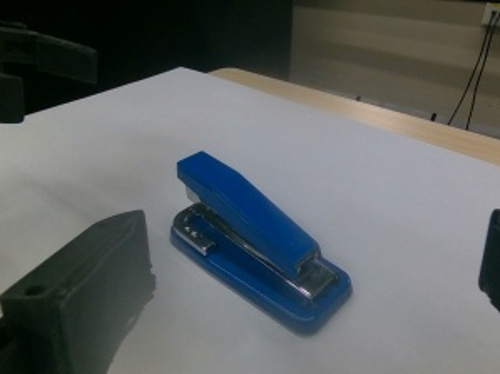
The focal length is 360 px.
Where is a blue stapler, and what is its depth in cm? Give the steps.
Location: (234, 232)
Opposite edges: (221, 279), (279, 210)
Apparent size = √((279 - 221)² + (279 - 210)²) = 90 px
Physical size ≈ 5.8 cm
Depth = focal length · physical size / apparent size = 360 · 5.8 / 90 = 23.2 cm
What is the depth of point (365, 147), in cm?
37.1
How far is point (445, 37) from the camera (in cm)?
128.3
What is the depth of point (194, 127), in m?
0.420
